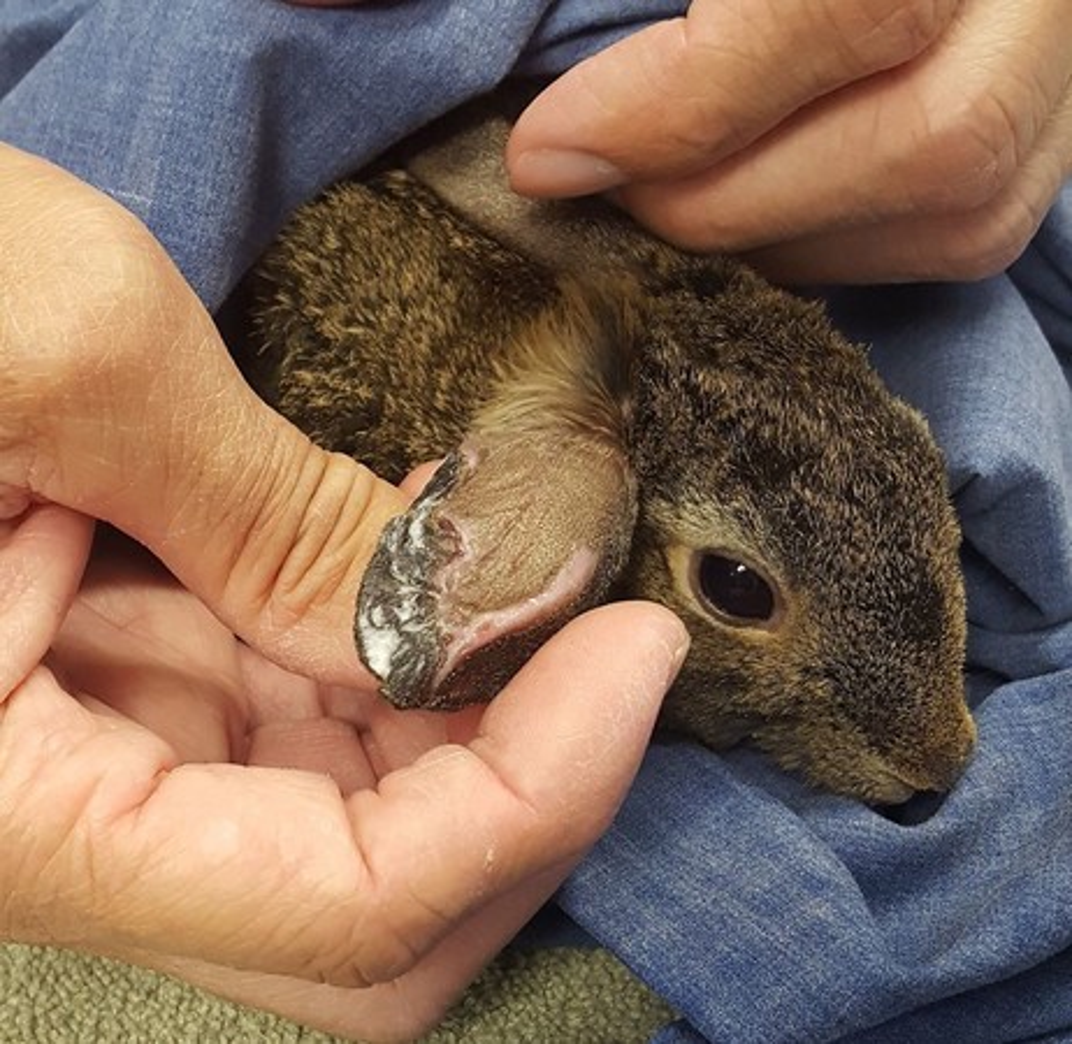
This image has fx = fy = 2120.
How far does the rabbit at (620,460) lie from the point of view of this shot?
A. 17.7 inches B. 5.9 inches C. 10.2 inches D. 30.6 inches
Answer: C
